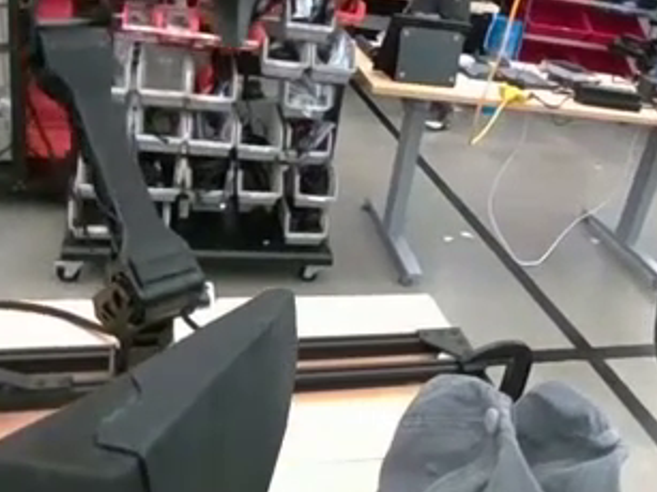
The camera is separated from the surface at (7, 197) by 2.79m.
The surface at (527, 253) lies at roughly 3.04m from the camera.
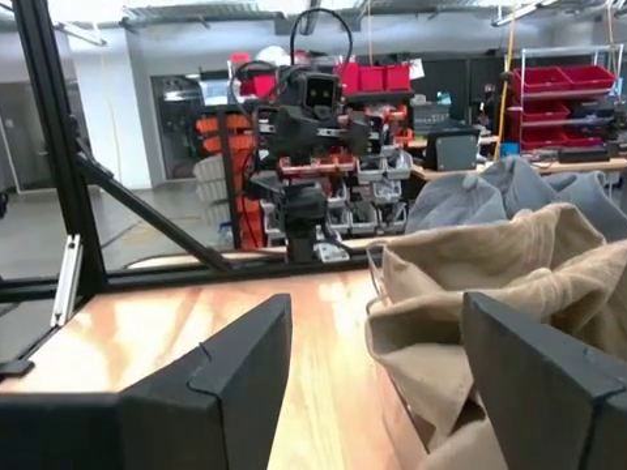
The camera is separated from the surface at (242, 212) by 2.87m.
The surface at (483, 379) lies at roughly 0.09m from the camera.
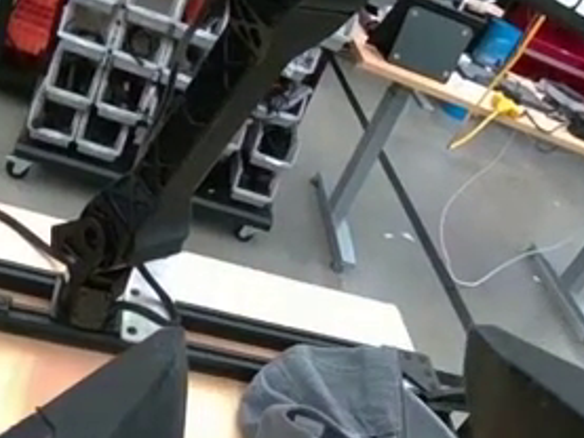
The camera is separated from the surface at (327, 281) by 2.43m.
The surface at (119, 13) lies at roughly 2.06m from the camera.
